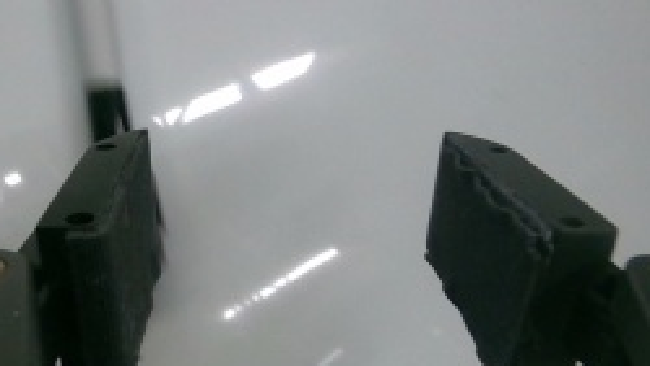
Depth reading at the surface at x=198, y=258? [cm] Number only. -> 15.4
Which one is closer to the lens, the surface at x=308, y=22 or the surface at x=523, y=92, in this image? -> surface at x=308, y=22
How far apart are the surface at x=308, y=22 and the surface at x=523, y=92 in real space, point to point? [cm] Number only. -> 9.5
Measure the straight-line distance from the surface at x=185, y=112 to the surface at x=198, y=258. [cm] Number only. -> 4.2
